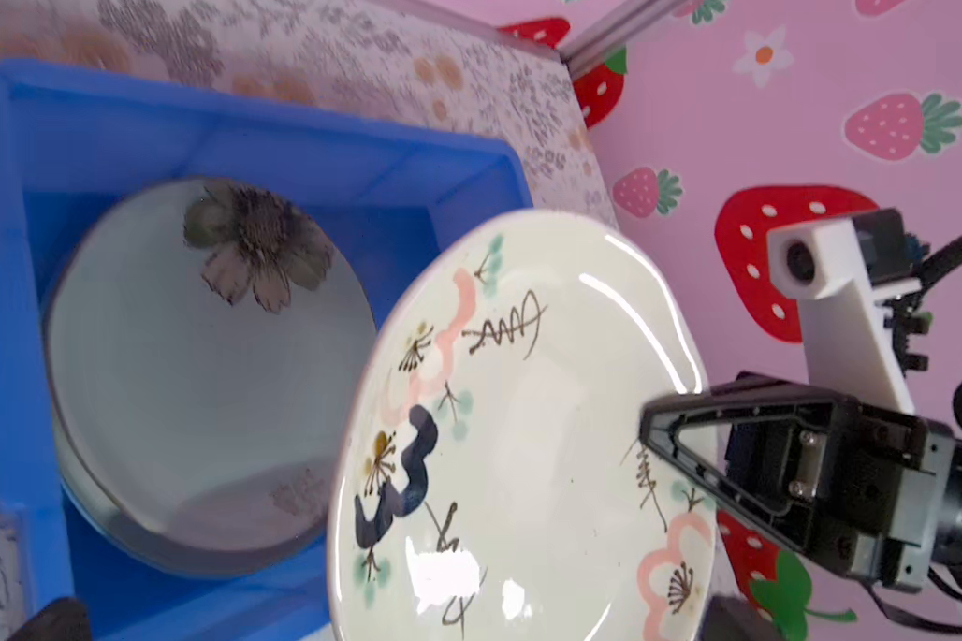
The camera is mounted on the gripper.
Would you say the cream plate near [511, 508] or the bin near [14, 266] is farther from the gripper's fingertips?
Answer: bin
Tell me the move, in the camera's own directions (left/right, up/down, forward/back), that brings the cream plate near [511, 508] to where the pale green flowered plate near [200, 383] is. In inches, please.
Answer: left: 6.0; up: 1.0; forward: 4.3
